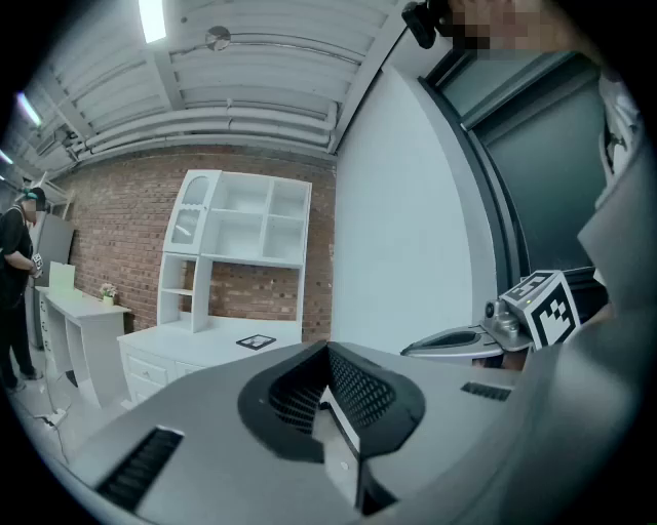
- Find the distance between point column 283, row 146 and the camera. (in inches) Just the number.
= 56.2
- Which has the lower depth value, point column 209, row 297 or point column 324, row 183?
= point column 209, row 297
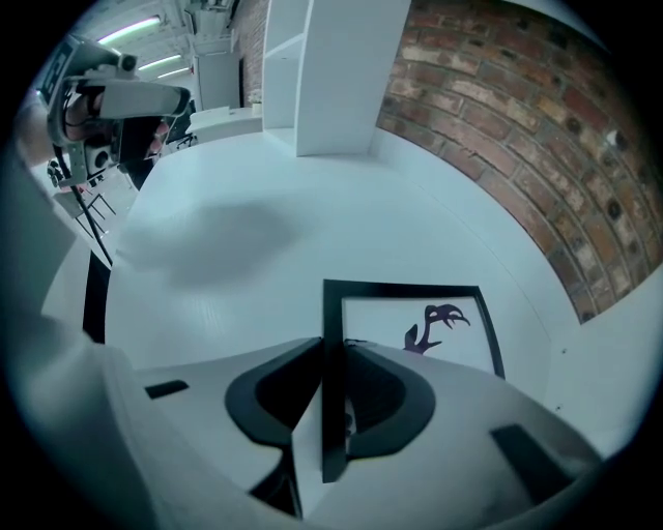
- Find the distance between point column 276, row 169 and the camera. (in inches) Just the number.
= 10.5
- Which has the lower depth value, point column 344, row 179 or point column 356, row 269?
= point column 356, row 269
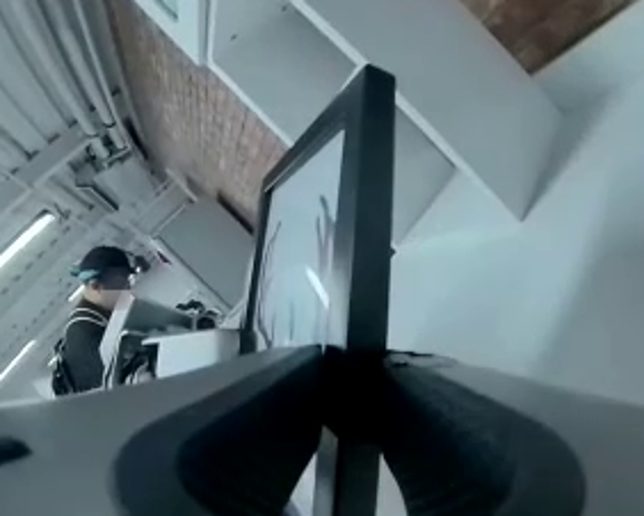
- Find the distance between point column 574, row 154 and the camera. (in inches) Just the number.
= 11.6
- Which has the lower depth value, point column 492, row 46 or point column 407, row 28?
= point column 407, row 28
